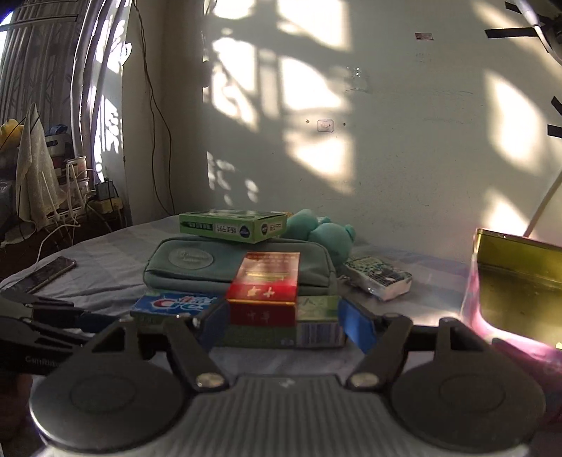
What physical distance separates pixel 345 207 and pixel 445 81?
311 millimetres

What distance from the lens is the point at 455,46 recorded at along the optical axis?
277mm

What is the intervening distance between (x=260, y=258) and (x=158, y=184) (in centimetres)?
68.9

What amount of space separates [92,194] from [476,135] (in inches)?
39.97

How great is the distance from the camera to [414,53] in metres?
0.325

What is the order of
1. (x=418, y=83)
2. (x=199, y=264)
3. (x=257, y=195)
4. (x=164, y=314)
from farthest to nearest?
(x=257, y=195)
(x=418, y=83)
(x=199, y=264)
(x=164, y=314)

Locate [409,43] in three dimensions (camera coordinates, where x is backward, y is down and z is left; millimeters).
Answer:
(-321, -347, -212)

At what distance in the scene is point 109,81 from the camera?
2.081 ft

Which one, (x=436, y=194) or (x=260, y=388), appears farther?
(x=436, y=194)

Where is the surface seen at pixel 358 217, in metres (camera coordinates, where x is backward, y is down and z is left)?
(-0.491, -0.047, -0.136)

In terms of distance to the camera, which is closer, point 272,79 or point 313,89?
point 313,89

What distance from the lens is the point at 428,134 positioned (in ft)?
1.207

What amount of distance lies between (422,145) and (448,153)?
4.6cm

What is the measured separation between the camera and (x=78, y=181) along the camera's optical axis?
0.722 metres

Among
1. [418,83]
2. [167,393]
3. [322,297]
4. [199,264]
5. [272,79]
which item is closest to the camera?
[167,393]

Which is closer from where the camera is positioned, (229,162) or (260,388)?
(260,388)

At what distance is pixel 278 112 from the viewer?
0.513 meters

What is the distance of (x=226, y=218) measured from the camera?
1.000ft

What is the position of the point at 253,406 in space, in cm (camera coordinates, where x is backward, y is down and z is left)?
(-4.7, 3.5, 0.7)

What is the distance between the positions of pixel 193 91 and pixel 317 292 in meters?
0.676

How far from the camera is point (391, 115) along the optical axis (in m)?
0.393

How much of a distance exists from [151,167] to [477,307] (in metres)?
0.897

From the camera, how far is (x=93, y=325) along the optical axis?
0.602 feet
